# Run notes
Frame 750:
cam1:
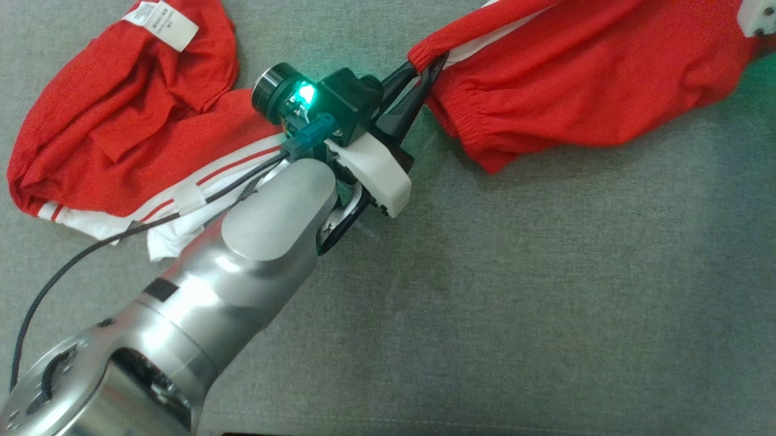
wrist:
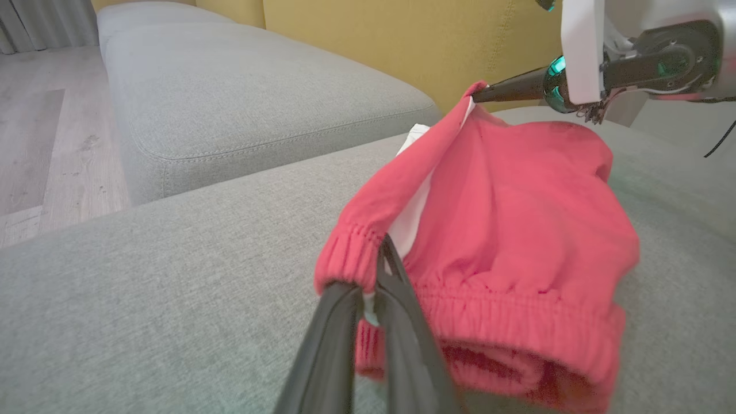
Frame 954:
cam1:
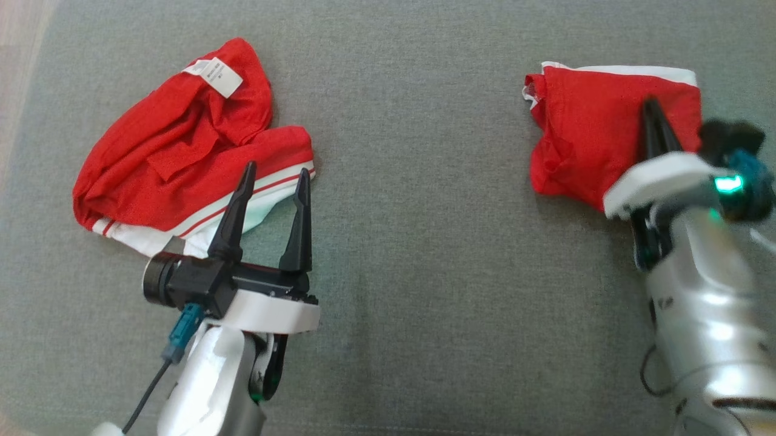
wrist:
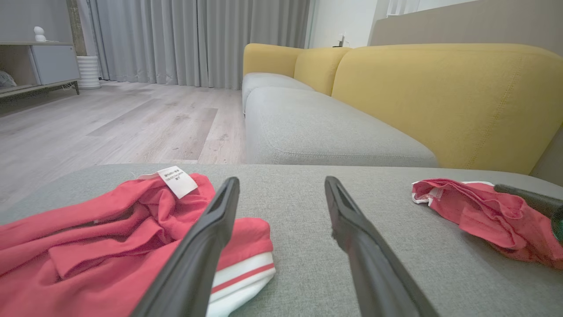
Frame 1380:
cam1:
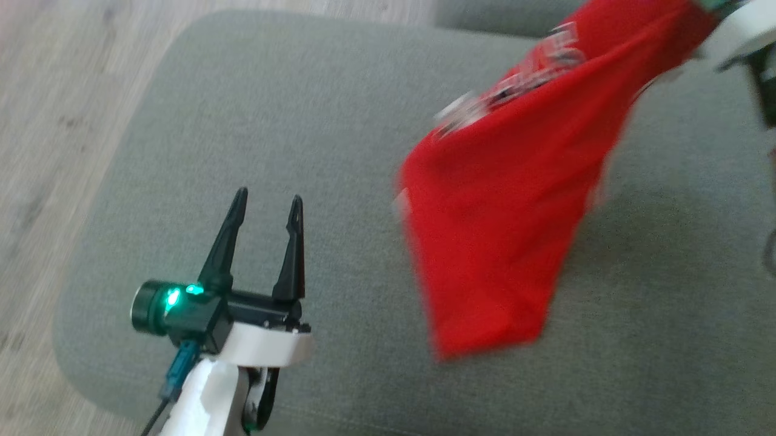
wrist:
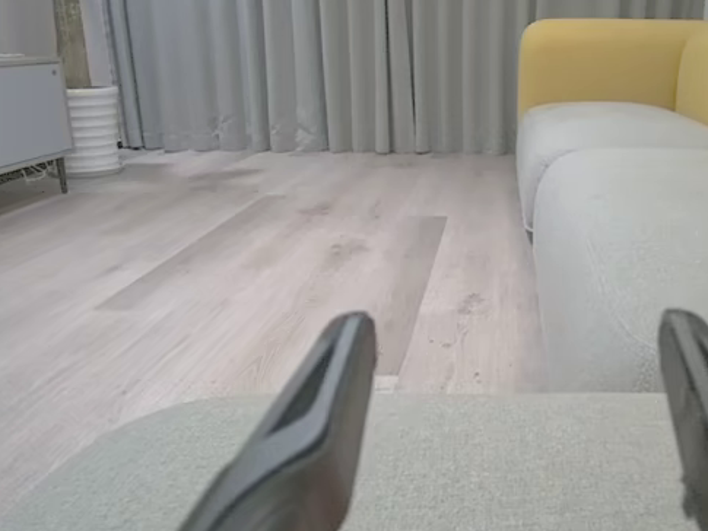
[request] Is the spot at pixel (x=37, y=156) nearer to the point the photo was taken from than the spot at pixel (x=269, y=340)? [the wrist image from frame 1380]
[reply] No.
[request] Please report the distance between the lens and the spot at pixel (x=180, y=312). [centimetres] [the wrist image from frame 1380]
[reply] 168.5 centimeters.
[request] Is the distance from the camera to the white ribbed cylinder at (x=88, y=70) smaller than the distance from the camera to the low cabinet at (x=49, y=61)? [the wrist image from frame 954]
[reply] No.
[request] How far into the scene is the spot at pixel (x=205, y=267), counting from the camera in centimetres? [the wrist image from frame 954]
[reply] 7.3 centimeters.
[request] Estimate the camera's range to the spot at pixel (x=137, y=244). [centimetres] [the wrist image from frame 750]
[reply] 17.1 centimeters.
